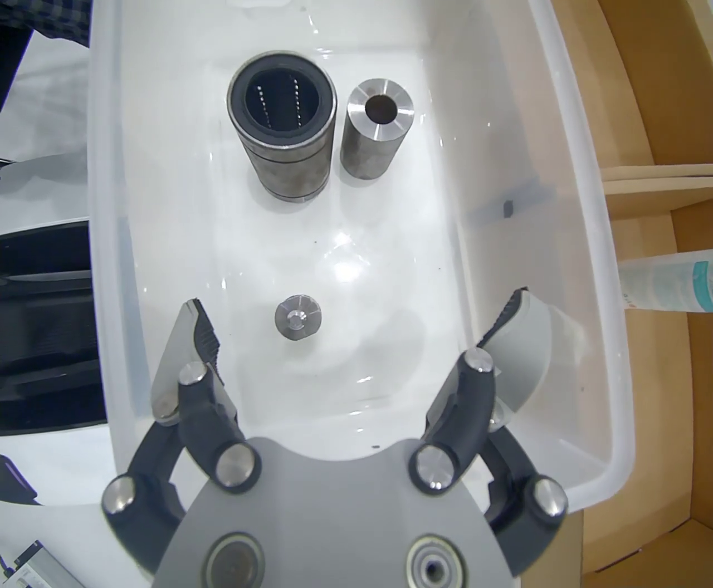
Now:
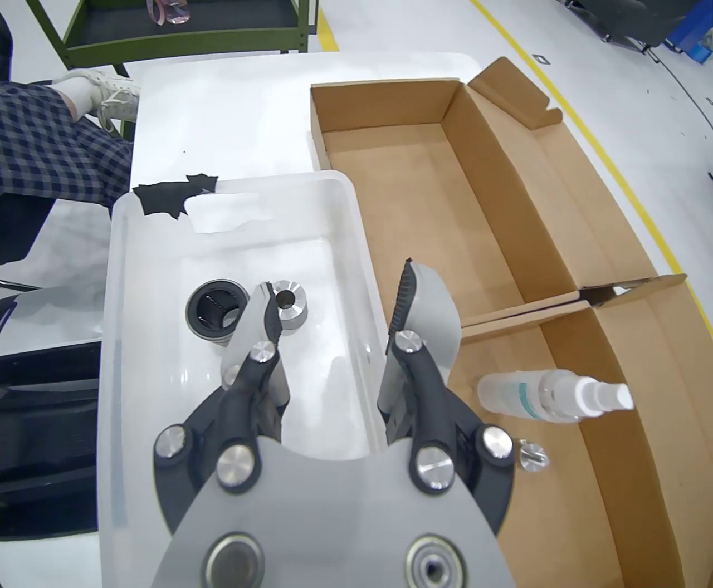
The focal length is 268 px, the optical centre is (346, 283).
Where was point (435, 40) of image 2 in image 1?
out of view
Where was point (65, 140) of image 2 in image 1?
out of view
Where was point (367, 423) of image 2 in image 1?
[464, 309]
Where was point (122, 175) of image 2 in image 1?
out of view
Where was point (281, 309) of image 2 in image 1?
[377, 125]
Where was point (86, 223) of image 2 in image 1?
[71, 96]
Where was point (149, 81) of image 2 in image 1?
out of view
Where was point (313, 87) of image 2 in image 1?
out of view
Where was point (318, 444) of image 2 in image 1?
[402, 329]
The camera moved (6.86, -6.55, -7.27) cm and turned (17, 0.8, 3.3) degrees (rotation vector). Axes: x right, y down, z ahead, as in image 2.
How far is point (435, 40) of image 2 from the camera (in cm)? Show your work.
In image 1: out of view, so can't triangulate
Depth: about 163.7 cm
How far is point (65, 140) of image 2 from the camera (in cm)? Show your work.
In image 1: out of view, so can't triangulate
Depth: about 37.8 cm
